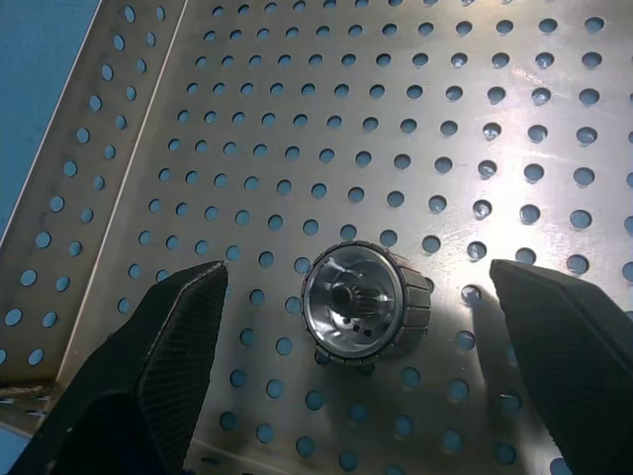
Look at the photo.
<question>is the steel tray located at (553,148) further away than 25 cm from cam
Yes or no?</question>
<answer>no</answer>
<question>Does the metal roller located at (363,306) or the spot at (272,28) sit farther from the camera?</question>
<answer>spot at (272,28)</answer>
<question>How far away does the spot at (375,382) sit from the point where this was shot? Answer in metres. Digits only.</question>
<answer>0.127</answer>
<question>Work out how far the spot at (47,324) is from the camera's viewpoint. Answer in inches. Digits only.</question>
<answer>6.1</answer>
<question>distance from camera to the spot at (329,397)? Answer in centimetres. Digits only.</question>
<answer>13.0</answer>
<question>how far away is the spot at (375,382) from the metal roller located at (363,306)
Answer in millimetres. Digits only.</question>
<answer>34</answer>
